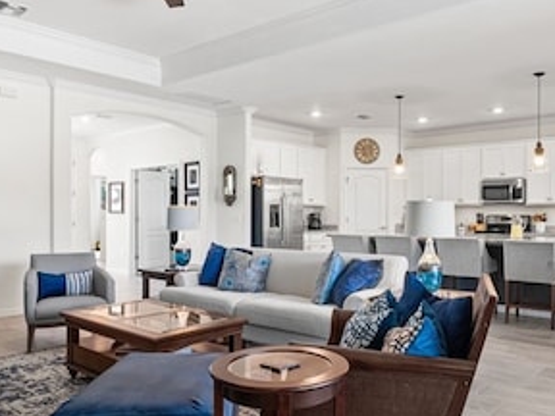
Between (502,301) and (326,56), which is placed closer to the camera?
(326,56)

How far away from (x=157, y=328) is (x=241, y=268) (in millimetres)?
1634

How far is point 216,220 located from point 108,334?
4.53m

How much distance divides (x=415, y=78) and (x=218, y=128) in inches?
125

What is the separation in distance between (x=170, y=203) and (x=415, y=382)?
25.2ft

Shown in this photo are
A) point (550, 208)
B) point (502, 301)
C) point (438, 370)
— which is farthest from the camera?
point (550, 208)

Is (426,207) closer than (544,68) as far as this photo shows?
Yes

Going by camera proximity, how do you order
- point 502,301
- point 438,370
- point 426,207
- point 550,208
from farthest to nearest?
1. point 550,208
2. point 502,301
3. point 426,207
4. point 438,370

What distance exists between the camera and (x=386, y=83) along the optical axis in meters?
6.09

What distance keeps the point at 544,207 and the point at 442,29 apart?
16.8ft

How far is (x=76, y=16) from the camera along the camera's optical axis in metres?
4.96

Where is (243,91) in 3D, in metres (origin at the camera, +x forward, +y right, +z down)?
(6.52, -0.38, -1.42)

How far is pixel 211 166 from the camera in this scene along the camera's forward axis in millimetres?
7917

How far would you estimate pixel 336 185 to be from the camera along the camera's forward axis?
940cm

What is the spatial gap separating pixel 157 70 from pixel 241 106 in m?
1.47

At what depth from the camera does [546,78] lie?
5.74 metres

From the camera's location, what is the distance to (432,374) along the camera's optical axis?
1946mm

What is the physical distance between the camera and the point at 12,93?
19.7 ft

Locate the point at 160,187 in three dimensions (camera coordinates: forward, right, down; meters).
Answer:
(9.54, -2.02, -0.35)

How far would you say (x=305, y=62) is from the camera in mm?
5233

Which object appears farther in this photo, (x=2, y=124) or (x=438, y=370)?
(x=2, y=124)

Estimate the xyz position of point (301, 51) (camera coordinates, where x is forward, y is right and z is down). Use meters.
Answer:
(4.85, 0.24, -1.43)

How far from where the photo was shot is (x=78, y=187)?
1123 cm
